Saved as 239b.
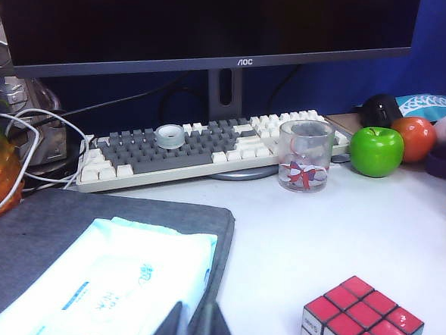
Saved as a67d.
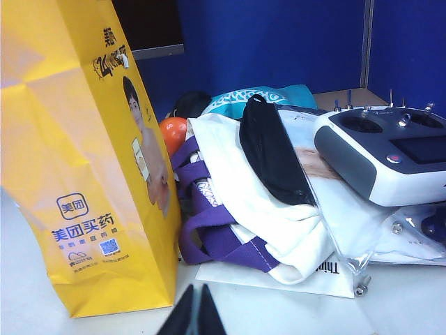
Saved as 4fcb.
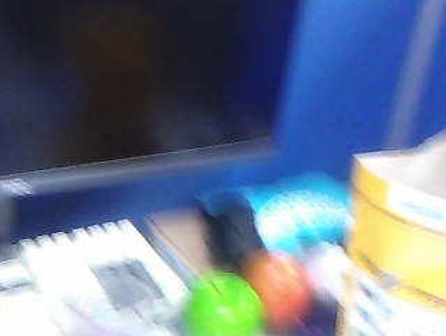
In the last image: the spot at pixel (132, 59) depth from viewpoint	57.7 centimetres
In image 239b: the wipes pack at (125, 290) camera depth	24.5 centimetres
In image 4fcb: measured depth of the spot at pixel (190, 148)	66.4 centimetres
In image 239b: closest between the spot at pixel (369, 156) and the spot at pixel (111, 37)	the spot at pixel (111, 37)
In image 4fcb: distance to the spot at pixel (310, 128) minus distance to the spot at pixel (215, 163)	25.3 centimetres
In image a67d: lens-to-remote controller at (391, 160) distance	28.7 centimetres
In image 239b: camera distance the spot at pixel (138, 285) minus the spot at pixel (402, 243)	-14.5 centimetres
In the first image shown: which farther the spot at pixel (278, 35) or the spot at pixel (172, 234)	the spot at pixel (278, 35)
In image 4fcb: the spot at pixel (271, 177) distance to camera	94.7 centimetres
